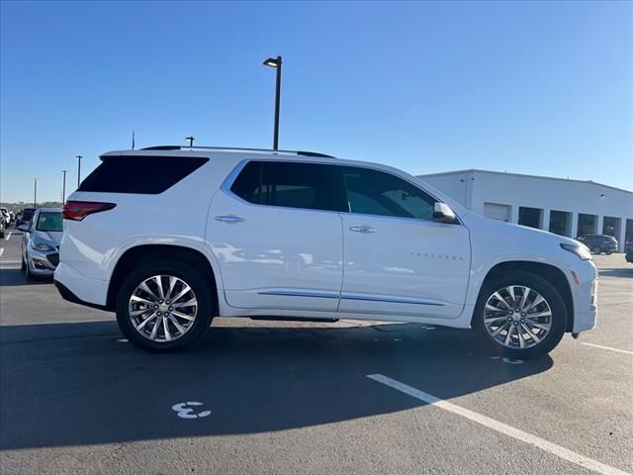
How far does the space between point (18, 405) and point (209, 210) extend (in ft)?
7.54

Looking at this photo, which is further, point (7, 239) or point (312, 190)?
point (7, 239)

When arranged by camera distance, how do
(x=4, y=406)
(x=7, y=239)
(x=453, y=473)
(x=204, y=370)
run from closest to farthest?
(x=453, y=473) → (x=4, y=406) → (x=204, y=370) → (x=7, y=239)

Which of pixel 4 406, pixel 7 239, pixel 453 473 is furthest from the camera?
pixel 7 239

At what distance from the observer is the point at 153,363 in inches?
192

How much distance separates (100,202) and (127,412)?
2.29 meters

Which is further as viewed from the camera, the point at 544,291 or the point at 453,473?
the point at 544,291

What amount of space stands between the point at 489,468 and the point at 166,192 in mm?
3789

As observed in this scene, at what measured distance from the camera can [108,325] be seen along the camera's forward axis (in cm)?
663

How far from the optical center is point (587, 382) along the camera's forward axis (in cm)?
476

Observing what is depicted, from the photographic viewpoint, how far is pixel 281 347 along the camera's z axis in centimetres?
566

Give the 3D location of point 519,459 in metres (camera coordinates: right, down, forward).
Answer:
(1.25, 1.36, 3.14)

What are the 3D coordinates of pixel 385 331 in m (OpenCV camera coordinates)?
(0.90, 1.23, 6.74)

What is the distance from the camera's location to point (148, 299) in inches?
201

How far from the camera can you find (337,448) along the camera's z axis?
3.23m

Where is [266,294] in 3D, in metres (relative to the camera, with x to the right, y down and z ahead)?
(-0.49, 0.56, 5.07)

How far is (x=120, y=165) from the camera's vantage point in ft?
17.4

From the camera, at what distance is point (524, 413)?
154 inches

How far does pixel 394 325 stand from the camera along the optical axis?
23.5ft

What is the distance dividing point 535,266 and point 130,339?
4267 mm

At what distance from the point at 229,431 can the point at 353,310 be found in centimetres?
203

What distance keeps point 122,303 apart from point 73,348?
0.92 meters

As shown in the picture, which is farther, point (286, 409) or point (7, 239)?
point (7, 239)
